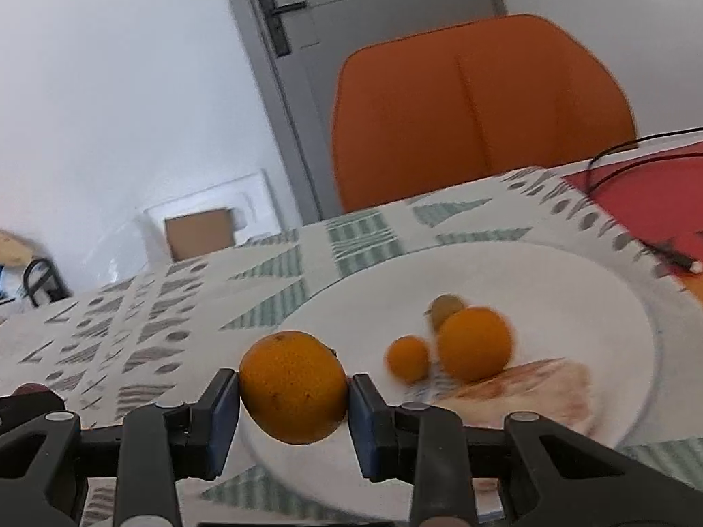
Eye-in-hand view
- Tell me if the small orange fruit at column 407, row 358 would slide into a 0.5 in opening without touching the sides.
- No.
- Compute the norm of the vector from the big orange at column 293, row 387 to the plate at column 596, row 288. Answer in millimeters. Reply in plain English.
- The distance of the big orange at column 293, row 387 from the plate at column 596, row 288 is about 196 mm.
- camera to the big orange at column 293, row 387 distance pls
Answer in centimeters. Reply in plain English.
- The big orange at column 293, row 387 sits 12.2 cm from the camera.
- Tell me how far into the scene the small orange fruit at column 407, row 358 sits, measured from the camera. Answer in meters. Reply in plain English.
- The distance from the camera to the small orange fruit at column 407, row 358 is 0.260 m.
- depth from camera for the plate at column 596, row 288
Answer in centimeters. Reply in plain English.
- From the lens, the plate at column 596, row 288 is about 23.6 cm away.
